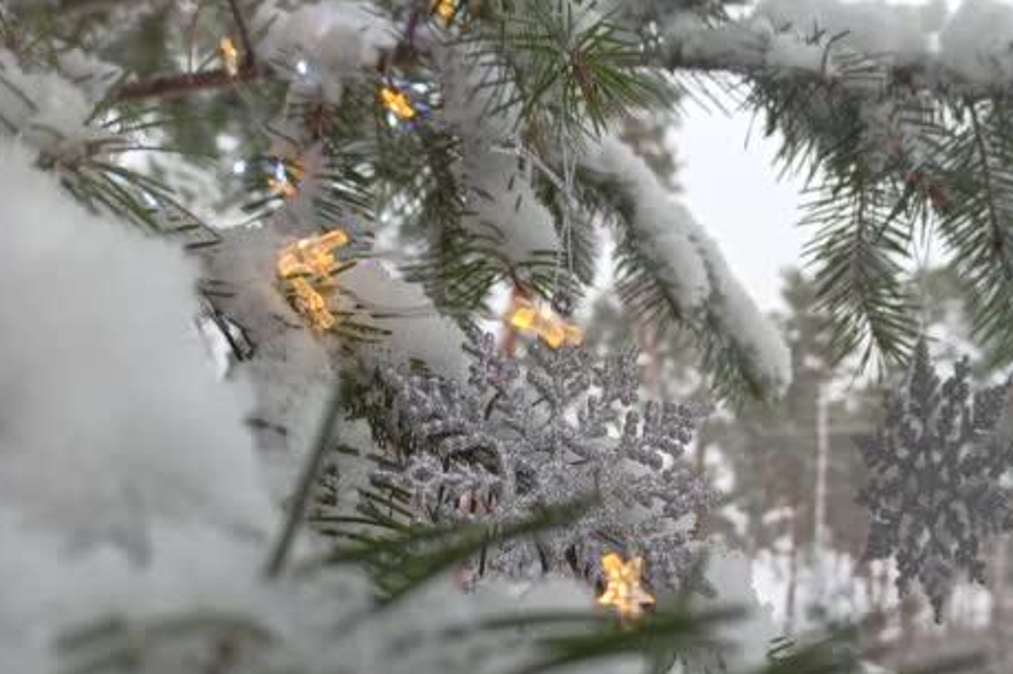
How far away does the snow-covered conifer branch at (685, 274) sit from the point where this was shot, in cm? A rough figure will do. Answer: 47 centimetres
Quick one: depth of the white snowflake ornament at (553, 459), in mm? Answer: 322 millimetres
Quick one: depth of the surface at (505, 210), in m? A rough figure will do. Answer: 0.39 metres
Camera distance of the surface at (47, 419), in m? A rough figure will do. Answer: 0.16 metres
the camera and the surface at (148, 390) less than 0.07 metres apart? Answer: no
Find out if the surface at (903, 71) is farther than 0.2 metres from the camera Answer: yes
